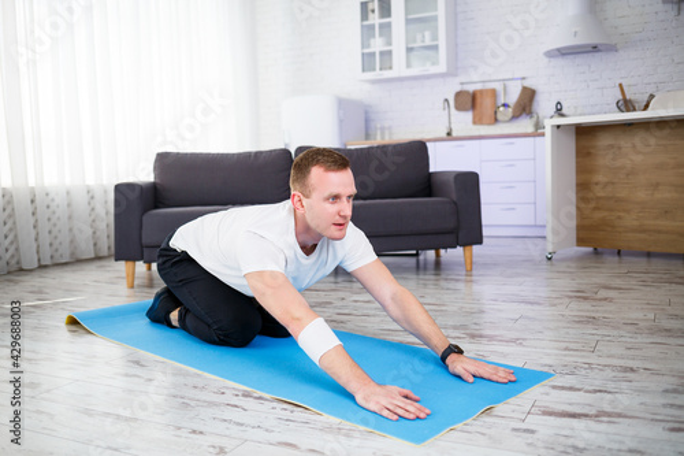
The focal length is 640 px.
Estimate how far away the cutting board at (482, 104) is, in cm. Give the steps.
Edge pixels: (484, 88), (484, 125)
Actual span ≈ 34.5 cm
Span in the image = 125 - 88 = 37 px
Distance = focal length * actual span / span in the image = 640 * 34.5 / 37 = 596.8 cm
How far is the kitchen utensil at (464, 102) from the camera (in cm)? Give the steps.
Edge pixels: (463, 89), (463, 111)
Actual span ≈ 20.9 cm
Span in the image = 111 - 89 = 22 px
Distance = focal length * actual span / span in the image = 640 * 20.9 / 22 = 608.0 cm
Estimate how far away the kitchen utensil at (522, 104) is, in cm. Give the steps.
Edge pixels: (524, 85), (517, 117)
Actual span ≈ 30.1 cm
Span in the image = sqrt((524 - 517)^2 + (117 - 85)^2) = 33 px
Distance = focal length * actual span / span in the image = 640 * 30.1 / 33 = 583.8 cm
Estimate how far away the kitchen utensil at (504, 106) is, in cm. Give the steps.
Edge pixels: (503, 82), (506, 122)
Actual span ≈ 36.8 cm
Span in the image = sqrt((506 - 503)^2 + (122 - 82)^2) = 40 px
Distance = focal length * actual span / span in the image = 640 * 36.8 / 40 = 588.8 cm
